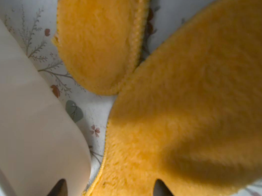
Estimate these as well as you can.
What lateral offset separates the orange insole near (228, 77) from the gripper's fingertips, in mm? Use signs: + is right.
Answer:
49
